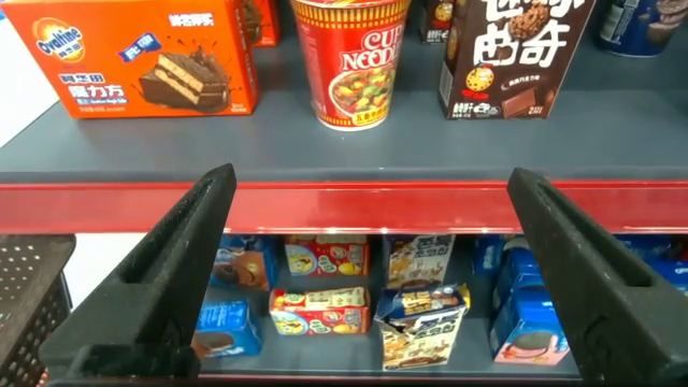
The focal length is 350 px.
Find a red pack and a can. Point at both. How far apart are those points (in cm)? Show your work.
Red pack: pixel (324, 312), depth ≈ 56.4 cm
Can: pixel (349, 28), depth ≈ 23.4 cm
Offset in the image plane ≈ 30.0 cm
Depth offset = 56.4 − 23.4 = 33.0 cm
Straight-line distance = √(offset in the image plane² + depth offset²) = √(30.0² + 33.0²) = 44.6 cm
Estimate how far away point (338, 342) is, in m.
0.604
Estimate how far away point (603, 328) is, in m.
0.076
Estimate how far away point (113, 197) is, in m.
0.279
